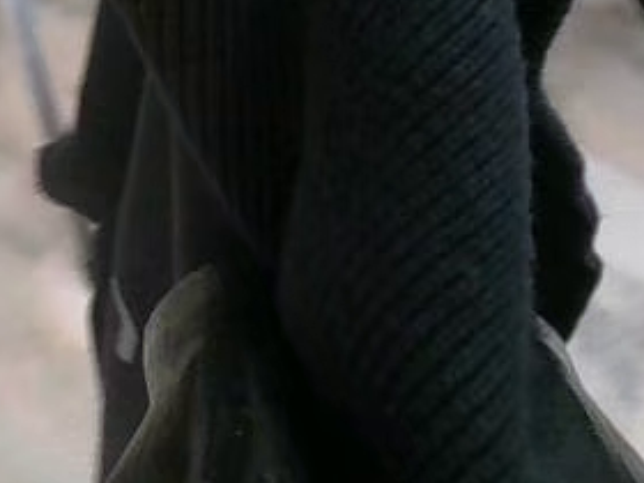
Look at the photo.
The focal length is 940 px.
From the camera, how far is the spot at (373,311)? 5.9 centimeters
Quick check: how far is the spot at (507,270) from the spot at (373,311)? 0.9 centimeters
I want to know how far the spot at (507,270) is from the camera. 6.0 centimeters
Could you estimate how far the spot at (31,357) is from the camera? 81.9 centimeters
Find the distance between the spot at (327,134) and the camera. 6.3 centimeters
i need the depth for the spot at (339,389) 6.1 centimeters
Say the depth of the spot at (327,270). 6.2 centimeters
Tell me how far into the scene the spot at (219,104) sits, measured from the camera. 7.4 centimeters
